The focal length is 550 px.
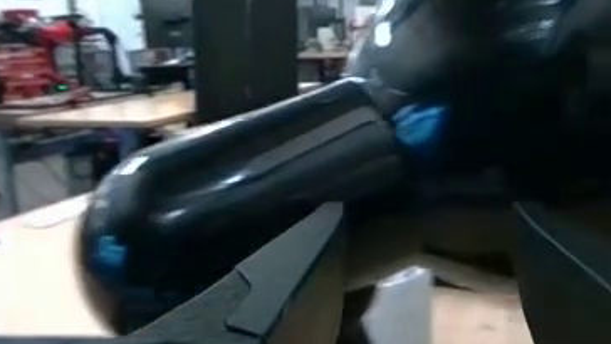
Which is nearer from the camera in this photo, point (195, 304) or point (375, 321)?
point (195, 304)

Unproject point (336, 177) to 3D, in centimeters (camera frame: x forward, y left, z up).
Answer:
(13.5, -0.8, -0.1)

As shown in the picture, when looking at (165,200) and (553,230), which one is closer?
(553,230)

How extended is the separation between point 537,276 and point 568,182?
55 millimetres

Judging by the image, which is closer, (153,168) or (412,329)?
(153,168)

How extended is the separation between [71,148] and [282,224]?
334.0cm

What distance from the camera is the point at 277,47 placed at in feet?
9.522

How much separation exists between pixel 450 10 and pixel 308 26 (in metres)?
4.615

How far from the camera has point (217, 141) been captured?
0.472ft

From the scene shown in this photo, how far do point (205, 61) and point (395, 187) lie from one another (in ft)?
7.657

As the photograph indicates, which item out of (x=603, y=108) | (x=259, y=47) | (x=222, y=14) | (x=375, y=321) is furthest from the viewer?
(x=259, y=47)

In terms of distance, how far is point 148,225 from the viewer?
13.3 centimetres

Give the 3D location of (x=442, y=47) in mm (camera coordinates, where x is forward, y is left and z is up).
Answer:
(138, -36, 33)

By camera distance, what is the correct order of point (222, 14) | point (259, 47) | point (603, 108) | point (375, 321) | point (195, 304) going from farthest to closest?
point (259, 47) > point (222, 14) > point (375, 321) > point (603, 108) > point (195, 304)

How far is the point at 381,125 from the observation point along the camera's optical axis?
140 mm

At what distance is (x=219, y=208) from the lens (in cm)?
13.3

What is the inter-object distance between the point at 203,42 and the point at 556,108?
7.665 ft

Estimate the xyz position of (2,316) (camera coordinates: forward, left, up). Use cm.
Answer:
(80.5, 39.9, -19.0)

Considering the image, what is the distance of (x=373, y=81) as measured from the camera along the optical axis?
0.487 feet

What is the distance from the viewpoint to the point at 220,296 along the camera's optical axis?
0.070 m

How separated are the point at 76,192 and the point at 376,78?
3.292 metres

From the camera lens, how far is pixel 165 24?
3.800 metres

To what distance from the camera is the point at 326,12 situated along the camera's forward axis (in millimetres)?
4643
